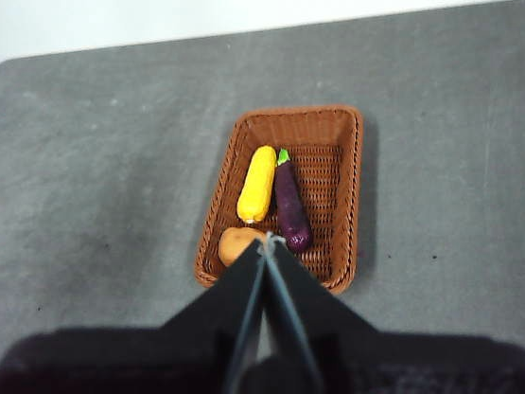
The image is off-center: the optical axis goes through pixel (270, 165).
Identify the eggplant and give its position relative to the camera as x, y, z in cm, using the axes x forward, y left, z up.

52.8, -2.9, -7.2

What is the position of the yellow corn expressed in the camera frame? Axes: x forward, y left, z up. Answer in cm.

56.1, 1.9, -4.2

